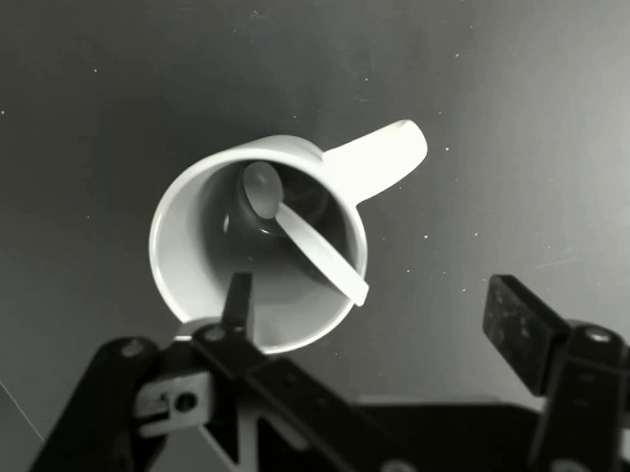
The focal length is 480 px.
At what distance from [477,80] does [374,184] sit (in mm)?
130

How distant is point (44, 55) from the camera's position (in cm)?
28.5

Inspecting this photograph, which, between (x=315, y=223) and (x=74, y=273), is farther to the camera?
(x=74, y=273)

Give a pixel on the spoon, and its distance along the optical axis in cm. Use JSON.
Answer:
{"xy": [320, 253], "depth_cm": 20.2}

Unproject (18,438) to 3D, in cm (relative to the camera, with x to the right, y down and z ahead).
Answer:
(-34.3, 23.5, 53.6)

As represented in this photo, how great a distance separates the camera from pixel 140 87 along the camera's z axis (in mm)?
290

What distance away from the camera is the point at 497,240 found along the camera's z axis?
1.033 ft

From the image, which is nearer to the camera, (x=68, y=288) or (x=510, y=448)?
(x=510, y=448)

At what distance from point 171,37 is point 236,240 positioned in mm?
127

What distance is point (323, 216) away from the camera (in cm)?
29.8

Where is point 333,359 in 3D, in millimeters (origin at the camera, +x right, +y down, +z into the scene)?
(13, 89, 346)

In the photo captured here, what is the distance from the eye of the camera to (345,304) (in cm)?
19.1

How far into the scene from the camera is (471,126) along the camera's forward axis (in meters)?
0.293

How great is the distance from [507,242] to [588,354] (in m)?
0.212

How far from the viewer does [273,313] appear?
221 mm

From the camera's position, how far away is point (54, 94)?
292 mm

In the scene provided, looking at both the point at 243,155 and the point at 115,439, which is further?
the point at 243,155

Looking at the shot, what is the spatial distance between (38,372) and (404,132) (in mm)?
328
